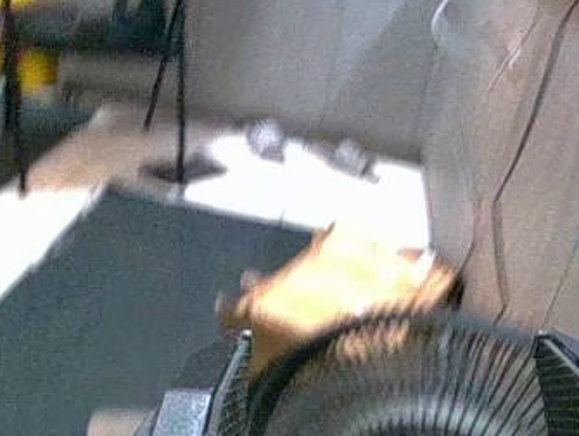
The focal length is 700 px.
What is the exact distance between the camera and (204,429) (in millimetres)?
82

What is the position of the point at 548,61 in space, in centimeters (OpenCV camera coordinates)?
(36.0, -21.6, 97.0)

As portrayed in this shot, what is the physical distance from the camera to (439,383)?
1.483ft

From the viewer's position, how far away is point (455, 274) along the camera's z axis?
3.938 feet

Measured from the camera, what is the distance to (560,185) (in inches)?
32.63

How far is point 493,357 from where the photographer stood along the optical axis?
17.28 inches

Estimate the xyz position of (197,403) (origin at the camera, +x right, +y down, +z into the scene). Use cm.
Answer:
(-1.1, 2.3, 8.5)

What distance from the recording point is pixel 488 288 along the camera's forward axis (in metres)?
1.07

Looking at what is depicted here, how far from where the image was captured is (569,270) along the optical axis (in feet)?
2.46

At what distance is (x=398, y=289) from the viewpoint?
1151mm

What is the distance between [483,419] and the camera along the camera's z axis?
0.45m

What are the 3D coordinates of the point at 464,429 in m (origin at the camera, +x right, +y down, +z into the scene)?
(0.115, 0.139, 0.450)
